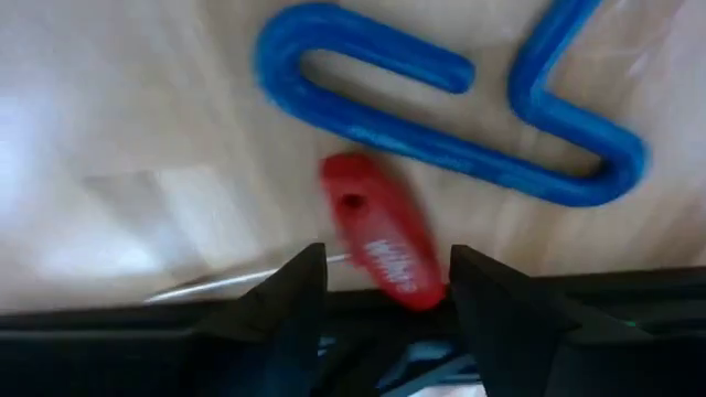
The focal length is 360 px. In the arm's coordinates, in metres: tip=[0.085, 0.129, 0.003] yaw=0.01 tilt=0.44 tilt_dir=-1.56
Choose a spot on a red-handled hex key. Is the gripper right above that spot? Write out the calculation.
Red-handled hex key: at (380, 238)
Spot straight below the gripper: (389, 243)
Offset right in the image ≈ -0.003 m
Offset up in the image ≈ 0.002 m
Image right, in the arm's axes = (cos(yaw), sin(yaw)) = (cos(0.01), sin(0.01)) = (1.000, 0.010)
Image up, in the arm's axes = (-sin(yaw), cos(yaw)) = (-0.010, 1.000)
Move = offset right × image right + offset up × image up = -0.003 × (1.000, 0.010) + 0.002 × (-0.010, 1.000) = (-0.003, 0.002) m
New position = tip + move = (0.085, 0.129) + (-0.003, 0.002) = (0.082, 0.131) m
Distance to move = √((-0.003)² + 0.002²) = 0.004 m
Lined up (within 0.02 m)? 0.004 < 0.02, so yes
